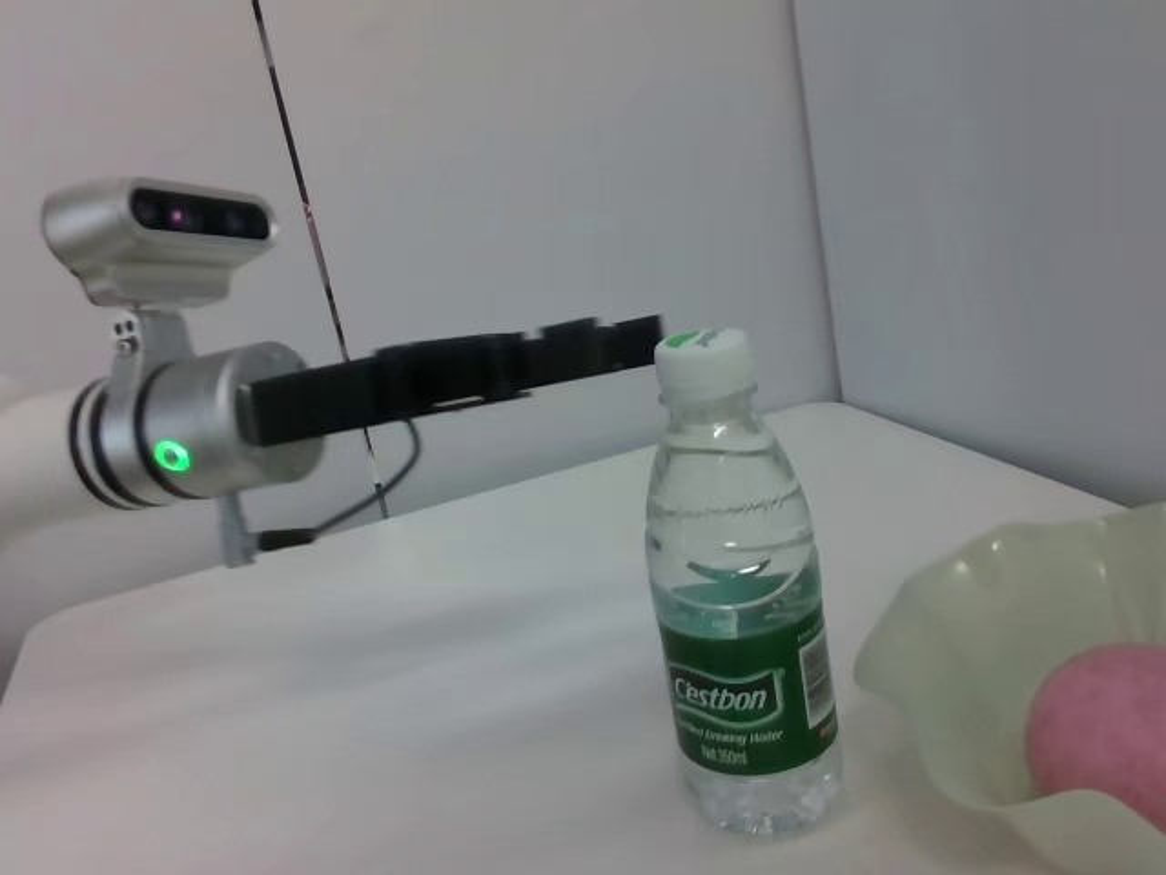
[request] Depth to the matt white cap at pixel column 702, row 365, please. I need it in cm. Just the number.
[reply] 35.1
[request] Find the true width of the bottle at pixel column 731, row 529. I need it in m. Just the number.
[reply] 0.057
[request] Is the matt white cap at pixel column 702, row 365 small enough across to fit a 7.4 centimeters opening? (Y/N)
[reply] Y
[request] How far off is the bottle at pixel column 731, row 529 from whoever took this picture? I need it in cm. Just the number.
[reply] 36.5
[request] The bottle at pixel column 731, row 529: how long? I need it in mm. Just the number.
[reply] 180
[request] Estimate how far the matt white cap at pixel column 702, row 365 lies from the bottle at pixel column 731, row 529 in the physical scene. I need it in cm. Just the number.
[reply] 5.6
